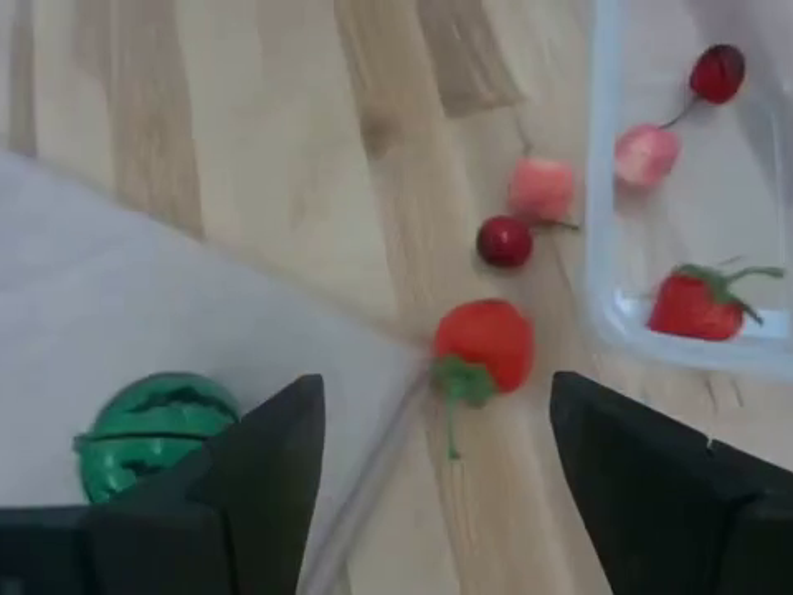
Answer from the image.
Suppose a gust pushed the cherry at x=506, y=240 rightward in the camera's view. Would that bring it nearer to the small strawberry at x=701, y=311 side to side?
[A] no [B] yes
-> [B]
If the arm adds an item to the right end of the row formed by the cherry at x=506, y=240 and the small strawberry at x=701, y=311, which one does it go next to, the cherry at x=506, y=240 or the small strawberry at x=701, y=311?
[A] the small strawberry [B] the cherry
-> [A]
